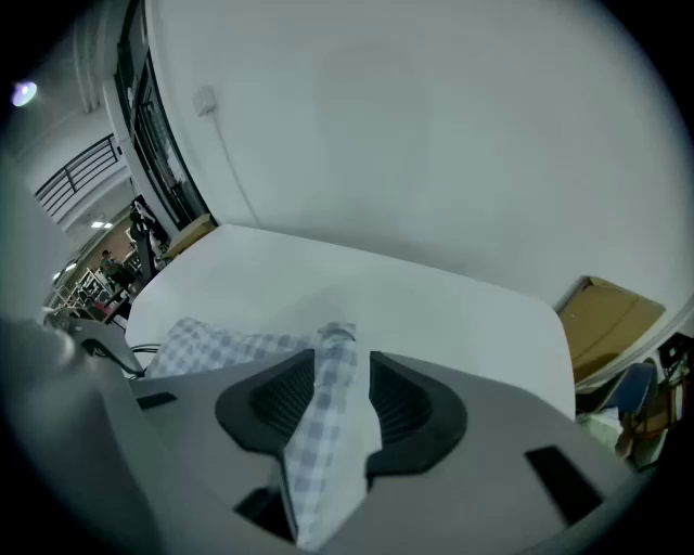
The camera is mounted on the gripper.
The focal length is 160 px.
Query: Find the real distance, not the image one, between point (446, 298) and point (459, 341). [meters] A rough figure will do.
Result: It's about 0.06 m.
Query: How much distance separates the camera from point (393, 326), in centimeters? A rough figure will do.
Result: 18 cm, roughly.
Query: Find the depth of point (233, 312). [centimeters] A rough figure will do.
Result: Close to 24 cm.
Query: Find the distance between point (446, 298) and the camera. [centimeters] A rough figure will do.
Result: About 19 cm from the camera.
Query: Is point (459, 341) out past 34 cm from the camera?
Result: no
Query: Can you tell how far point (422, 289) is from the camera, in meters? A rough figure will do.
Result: It's about 0.21 m away.
